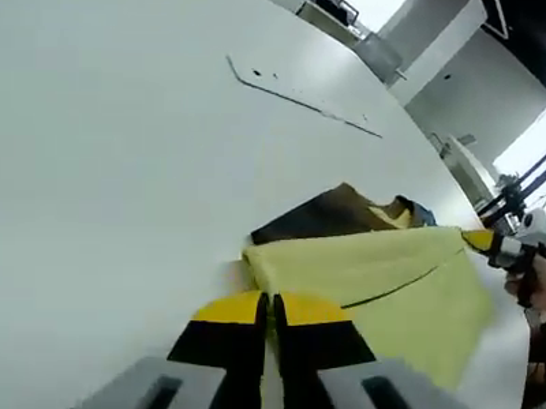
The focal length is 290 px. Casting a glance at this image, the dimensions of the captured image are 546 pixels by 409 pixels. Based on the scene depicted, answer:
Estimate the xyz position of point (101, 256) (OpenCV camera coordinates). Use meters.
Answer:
(-0.072, 0.024, 0.106)

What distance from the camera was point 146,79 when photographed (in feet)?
0.612

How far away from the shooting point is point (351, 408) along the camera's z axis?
0.051m

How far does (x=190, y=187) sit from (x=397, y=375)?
13.7 centimetres

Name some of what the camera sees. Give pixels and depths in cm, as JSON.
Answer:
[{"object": "yellow garment", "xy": [404, 295], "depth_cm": 20.8}, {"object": "white table", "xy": [22, 124], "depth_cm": 10.5}]

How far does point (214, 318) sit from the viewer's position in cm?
9.5

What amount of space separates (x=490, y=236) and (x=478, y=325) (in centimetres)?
12.8

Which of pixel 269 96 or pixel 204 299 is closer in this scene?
pixel 204 299

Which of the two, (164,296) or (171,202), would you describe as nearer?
(164,296)

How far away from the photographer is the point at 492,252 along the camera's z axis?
320mm

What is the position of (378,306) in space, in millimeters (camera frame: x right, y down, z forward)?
(72, 72, 181)

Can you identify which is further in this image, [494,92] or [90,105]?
[494,92]

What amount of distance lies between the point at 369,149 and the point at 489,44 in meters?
5.062

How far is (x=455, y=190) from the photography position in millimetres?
631

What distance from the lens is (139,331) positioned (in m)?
0.099

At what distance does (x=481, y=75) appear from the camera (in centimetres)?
337.5

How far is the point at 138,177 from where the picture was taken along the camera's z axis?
0.460ft

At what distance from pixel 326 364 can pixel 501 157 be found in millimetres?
4820
